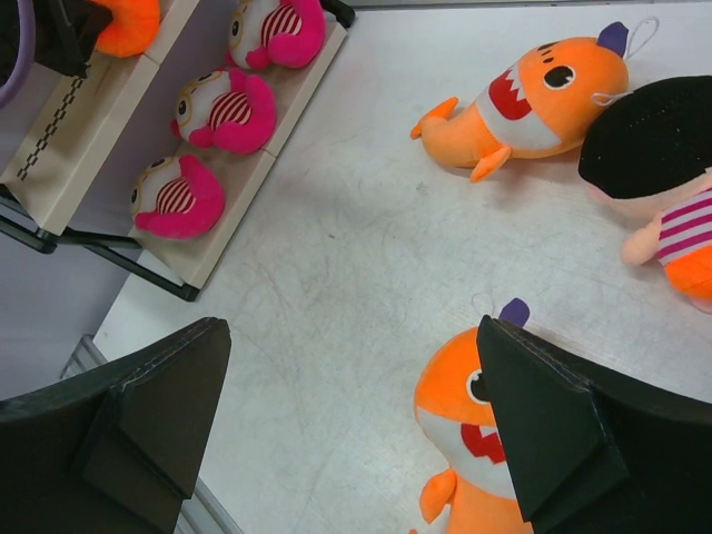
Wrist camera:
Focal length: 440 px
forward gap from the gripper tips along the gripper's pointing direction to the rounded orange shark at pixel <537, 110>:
10.2 inches.
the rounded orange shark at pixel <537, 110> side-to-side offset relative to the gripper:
Right by 6.3 inches.
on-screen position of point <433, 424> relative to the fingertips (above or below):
Below.
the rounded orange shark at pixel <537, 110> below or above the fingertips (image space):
Above.
